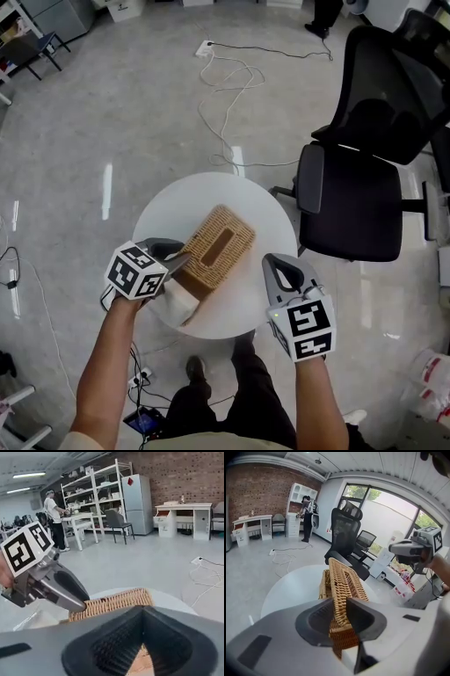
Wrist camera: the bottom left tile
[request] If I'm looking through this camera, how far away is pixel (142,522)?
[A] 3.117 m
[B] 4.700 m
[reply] [A] 3.117 m
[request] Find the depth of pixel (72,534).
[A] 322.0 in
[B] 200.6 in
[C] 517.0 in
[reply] [B] 200.6 in
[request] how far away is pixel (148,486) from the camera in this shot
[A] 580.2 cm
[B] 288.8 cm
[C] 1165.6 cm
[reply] [B] 288.8 cm
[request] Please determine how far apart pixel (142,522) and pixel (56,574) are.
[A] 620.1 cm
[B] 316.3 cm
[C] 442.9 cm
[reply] [B] 316.3 cm
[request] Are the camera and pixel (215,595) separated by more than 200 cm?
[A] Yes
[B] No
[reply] [B] No
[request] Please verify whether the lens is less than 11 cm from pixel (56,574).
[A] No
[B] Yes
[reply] [A] No
